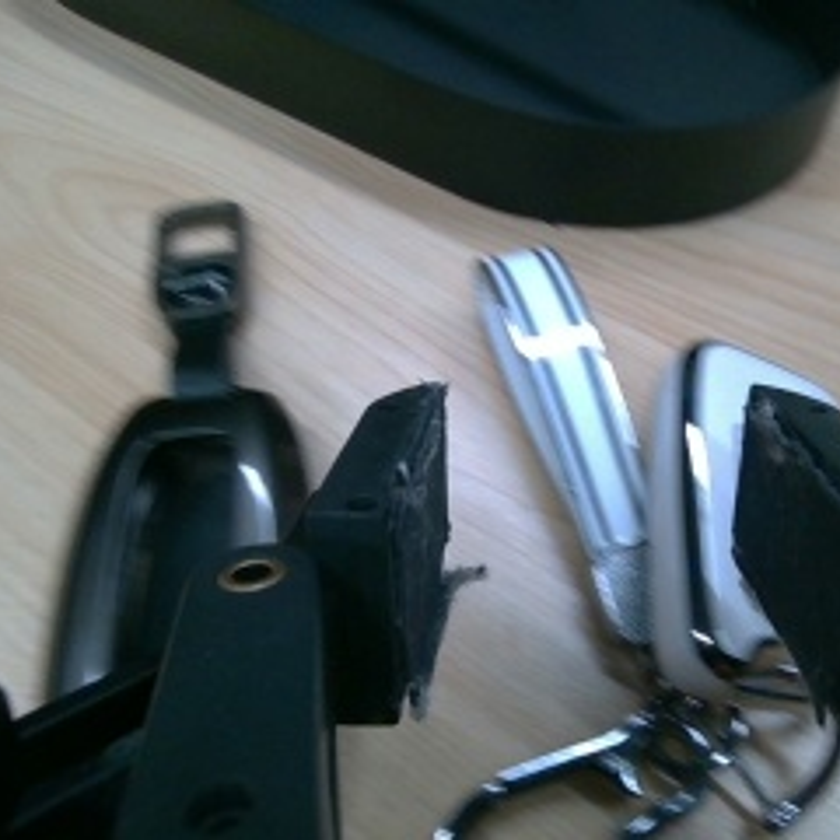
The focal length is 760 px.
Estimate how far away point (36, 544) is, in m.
0.14
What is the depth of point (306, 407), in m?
0.16
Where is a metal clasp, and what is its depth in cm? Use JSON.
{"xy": [201, 264], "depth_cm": 17.1}
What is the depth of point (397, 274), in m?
0.18
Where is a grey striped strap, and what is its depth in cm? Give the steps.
Position in the image: (554, 390)
Edges: (545, 459), (632, 421)
Size in the image = √((632 - 545)² + (459 - 421)²) = 95 px
Real size ≈ 1.8 cm
Depth = focal length · real size / size in the image = 760 · 1.8 / 95 = 14.4 cm
